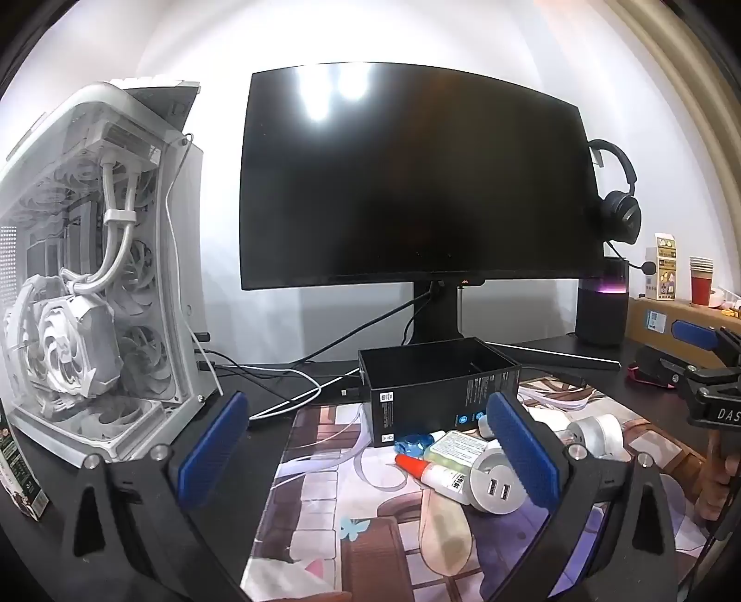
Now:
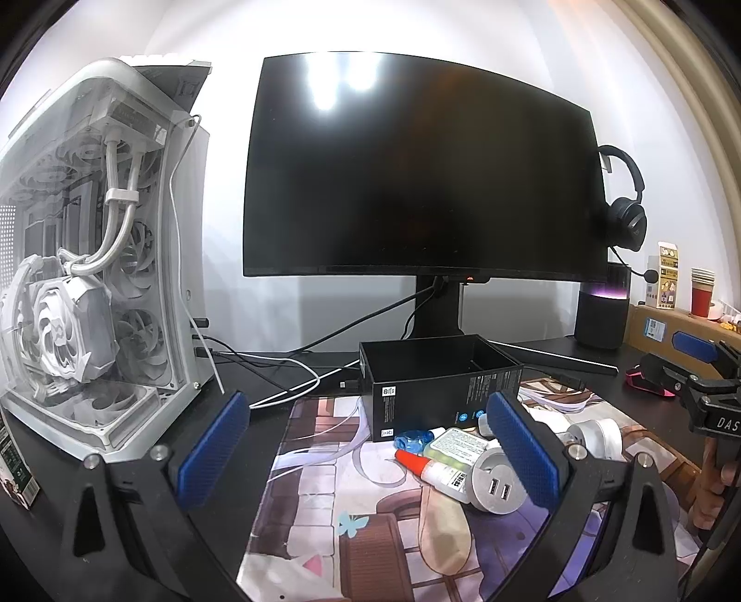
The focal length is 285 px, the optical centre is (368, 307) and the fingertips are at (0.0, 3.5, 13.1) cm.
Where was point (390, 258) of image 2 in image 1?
[388, 265]
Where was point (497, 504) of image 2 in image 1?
[496, 504]
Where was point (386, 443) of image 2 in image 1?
[386, 448]
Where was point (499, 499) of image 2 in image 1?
[499, 500]
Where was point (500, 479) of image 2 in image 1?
[499, 479]
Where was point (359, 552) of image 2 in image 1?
[360, 555]
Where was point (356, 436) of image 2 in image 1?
[357, 443]
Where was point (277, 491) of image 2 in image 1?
[280, 497]
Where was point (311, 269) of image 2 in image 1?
[311, 280]
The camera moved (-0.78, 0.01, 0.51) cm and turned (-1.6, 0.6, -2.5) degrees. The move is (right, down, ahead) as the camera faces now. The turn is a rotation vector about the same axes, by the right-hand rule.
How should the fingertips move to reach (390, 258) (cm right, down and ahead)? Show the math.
Same point in image 1: (388, 265)
Lens distortion: small
With the camera's turn undone = (388, 265) rotated by (1.6, -0.6, 2.5) degrees = (387, 258)
Parallax in x = 387 - 390 = -3 px, too small to triangulate
Depth: about 36.0 cm
Right of the camera = (x - centre x) * depth / focal length = (390 - 368) * 36.0 / 285 = 2.8 cm
Down from the camera = (y - centre y) * depth / focal length = (258 - 307) * 36.0 / 285 = -6.2 cm
Offset = (right, down, depth) - fingertips = (2.8, -6.2, 36.0) - (0.0, 3.5, 13.1) = (2.8, -9.7, 22.9) cm
Between the fingers? no
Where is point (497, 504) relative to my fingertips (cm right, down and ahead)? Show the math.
Same point in image 1: (496, 504)
Lens distortion: too large to triangulate
Depth: about 16.0 cm
Right of the camera: about 9.7 cm
Down from the camera: about 14.8 cm
Offset = (right, down, depth) - fingertips = (9.7, 14.8, 16.0) - (0.0, 3.5, 13.1) = (9.7, 11.3, 2.9) cm
Between the fingers? no
